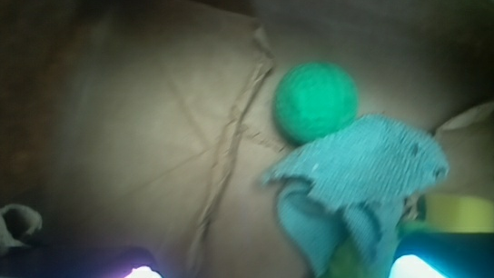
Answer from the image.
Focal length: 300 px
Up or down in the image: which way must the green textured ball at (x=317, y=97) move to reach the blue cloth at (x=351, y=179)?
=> down
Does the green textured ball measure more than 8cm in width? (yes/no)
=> no
